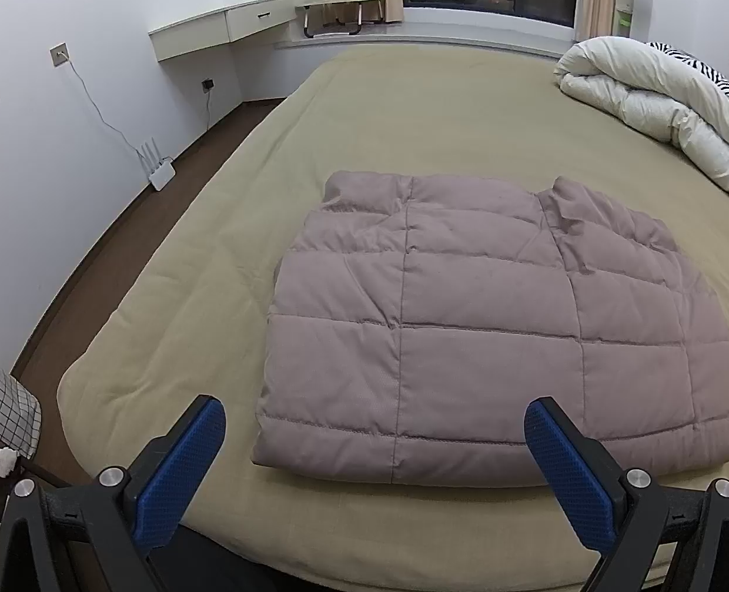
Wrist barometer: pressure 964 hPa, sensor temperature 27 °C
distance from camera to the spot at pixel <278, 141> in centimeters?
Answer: 63
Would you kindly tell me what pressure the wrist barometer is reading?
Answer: The wrist barometer is reading 964 hPa.
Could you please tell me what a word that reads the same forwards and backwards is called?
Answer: A palindrome
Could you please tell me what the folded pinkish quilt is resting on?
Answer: The folded pinkish quilt is resting on the bed.
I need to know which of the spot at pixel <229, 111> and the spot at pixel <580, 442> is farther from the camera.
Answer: spot at pixel <229, 111>
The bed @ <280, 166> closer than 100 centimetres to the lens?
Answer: Yes
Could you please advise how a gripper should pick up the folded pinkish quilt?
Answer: Grip an edge firmly and lift slowly.
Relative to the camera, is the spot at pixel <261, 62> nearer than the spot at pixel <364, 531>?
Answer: No
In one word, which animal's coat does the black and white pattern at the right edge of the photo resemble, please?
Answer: Zebra
